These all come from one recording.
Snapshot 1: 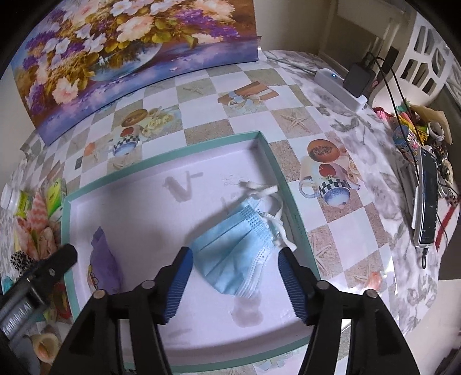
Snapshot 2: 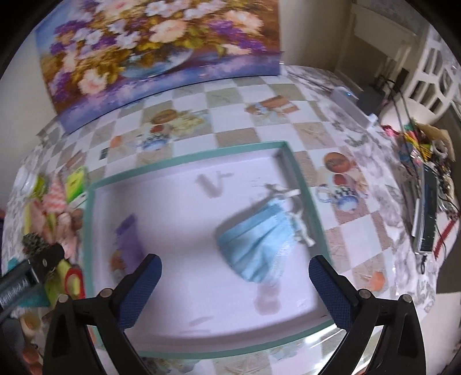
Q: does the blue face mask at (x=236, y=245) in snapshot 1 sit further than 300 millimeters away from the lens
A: no
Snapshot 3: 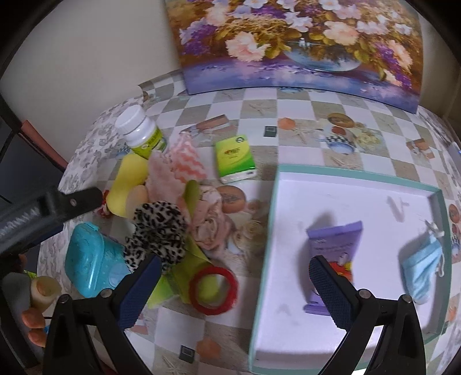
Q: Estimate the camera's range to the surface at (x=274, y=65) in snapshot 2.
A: 316 millimeters
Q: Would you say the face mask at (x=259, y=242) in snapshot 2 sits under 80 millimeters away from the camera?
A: no
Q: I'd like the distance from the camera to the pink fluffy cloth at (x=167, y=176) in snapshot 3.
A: 183 millimeters
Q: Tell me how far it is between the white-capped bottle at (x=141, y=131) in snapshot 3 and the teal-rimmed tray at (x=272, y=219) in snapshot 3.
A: 223 millimeters
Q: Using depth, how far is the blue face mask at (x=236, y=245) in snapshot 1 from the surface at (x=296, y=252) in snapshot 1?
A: 67 millimeters
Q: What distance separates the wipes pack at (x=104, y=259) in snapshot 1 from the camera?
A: 148 millimeters
